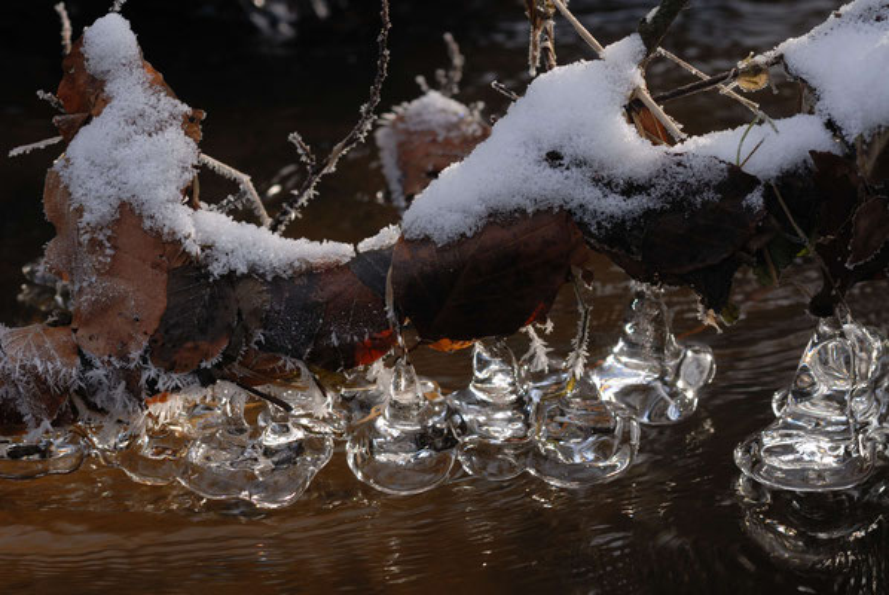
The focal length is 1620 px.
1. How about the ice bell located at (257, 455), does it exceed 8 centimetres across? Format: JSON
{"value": false}
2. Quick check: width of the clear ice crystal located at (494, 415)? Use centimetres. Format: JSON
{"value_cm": 2.3}
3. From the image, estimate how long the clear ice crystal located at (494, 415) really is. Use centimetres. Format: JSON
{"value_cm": 4.6}
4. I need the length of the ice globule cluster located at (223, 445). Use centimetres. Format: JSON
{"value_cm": 7.7}
